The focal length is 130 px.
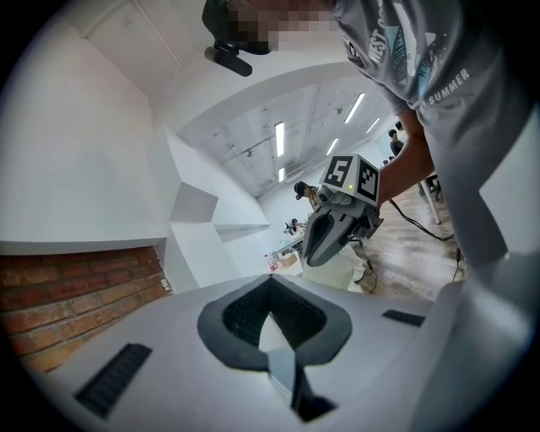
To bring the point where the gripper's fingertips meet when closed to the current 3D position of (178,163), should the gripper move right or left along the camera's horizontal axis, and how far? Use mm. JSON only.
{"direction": "left", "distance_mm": 510}

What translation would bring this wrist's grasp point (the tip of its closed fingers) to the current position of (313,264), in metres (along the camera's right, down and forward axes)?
(0.064, 0.030, 0.086)

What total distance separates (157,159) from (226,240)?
1.08 metres

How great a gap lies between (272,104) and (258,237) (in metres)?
2.82

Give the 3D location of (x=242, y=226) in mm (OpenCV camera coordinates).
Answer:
(-418, 186, 1909)

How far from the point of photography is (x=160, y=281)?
473 millimetres

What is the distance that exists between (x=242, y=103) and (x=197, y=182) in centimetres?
70.2

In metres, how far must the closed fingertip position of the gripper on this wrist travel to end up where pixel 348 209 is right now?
0.15

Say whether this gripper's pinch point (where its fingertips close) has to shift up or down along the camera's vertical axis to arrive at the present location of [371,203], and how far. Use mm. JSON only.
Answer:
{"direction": "up", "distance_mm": 69}

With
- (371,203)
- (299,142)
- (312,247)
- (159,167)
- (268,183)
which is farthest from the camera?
(268,183)

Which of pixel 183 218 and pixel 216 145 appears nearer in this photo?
pixel 183 218

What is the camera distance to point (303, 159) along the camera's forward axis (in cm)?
478.1

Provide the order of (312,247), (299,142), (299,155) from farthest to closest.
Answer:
1. (299,155)
2. (299,142)
3. (312,247)

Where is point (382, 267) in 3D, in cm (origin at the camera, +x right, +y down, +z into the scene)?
(147.9, 69.3, 127.4)

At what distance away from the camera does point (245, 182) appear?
13.333 ft

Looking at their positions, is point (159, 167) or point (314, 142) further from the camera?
point (314, 142)

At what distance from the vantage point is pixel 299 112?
8.266 feet

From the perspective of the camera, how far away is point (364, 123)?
3985mm

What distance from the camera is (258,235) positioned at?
9.656 ft

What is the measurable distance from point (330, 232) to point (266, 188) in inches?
196.33

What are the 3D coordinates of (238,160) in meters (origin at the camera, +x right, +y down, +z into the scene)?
(-0.779, -1.329, 2.956)

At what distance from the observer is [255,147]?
2811 mm

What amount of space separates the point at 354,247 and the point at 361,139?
551.6 centimetres

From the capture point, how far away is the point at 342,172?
0.579 ft

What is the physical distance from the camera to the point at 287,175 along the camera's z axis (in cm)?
493.2

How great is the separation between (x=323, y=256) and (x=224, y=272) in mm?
711

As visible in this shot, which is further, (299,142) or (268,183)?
(268,183)
